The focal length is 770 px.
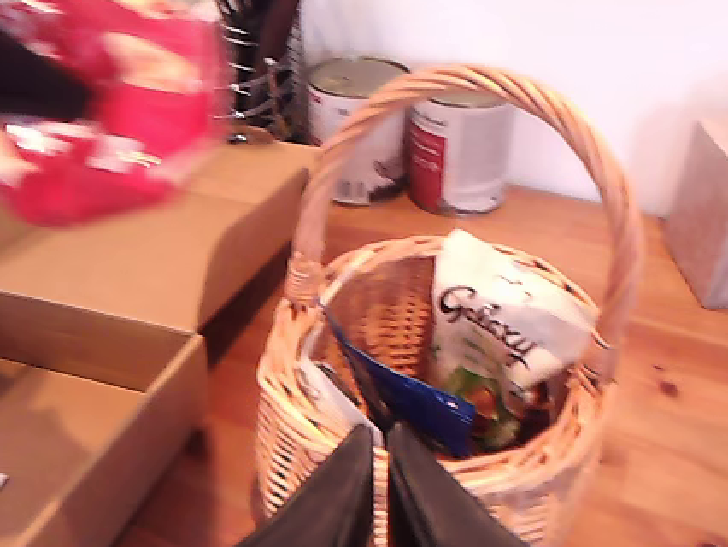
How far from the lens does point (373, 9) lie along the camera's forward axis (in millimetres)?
797

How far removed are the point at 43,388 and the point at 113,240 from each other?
4.99 inches

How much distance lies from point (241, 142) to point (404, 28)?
0.214 meters

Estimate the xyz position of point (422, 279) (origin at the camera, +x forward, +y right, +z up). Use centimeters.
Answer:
(50.7, 3.9, -0.4)

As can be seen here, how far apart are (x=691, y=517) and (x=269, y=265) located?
1.278 ft

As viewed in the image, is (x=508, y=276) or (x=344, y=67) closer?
(x=508, y=276)

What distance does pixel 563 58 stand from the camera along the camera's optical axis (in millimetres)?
745

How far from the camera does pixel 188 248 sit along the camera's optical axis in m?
0.600

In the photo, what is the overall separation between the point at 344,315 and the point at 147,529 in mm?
173

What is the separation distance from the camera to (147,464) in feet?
1.541

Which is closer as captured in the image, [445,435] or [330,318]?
[445,435]

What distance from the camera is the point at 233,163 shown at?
0.709 m

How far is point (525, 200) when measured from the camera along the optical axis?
2.629ft

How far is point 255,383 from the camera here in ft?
1.863

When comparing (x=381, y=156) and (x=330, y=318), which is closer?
(x=330, y=318)

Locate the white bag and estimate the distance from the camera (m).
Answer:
[510, 335], 0.437 m

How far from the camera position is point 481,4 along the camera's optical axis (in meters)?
0.750

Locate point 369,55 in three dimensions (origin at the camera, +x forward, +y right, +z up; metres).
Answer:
(0.825, 0.006, 0.231)
